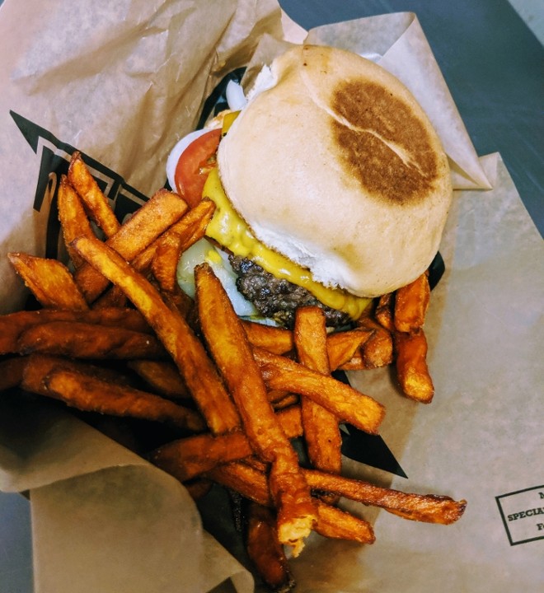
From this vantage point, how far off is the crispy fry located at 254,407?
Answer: 0.269 m.
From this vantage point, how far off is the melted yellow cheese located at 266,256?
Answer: 0.313 m.
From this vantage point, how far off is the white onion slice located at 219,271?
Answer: 0.334 m.
